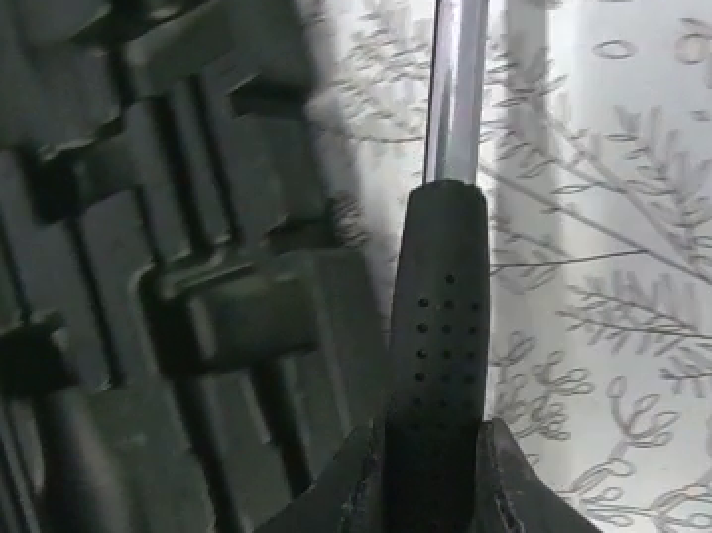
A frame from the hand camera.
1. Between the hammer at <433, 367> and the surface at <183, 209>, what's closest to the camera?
The hammer at <433, 367>
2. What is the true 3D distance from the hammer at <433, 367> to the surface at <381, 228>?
2.9 in
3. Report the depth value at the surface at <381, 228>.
8.2 in
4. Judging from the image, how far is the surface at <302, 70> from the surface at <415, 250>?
3.0 in
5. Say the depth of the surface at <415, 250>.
5.6 in
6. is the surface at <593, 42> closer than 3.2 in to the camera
No
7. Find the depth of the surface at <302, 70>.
7.8 in
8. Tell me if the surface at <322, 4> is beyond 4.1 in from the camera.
Yes
